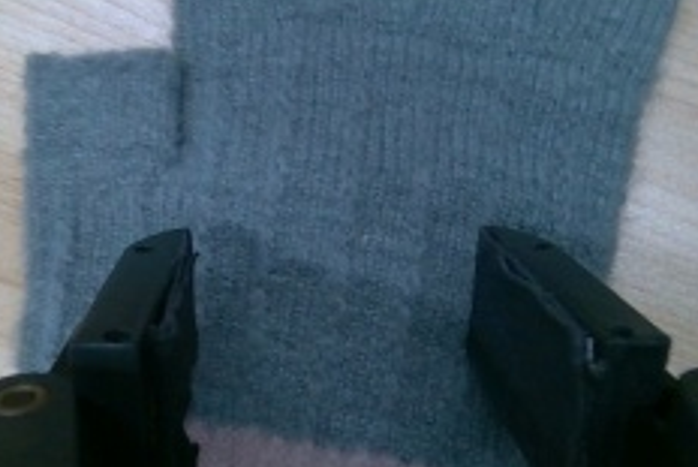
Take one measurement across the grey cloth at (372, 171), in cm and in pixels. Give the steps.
True size ≈ 11.6 cm
Endpoints: (29, 84), (615, 234)
Size in the image = √((615 − 29)² + (234 − 84)²) = 605 px
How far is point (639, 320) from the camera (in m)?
0.070
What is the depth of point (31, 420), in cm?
6.4
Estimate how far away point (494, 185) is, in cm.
10.0
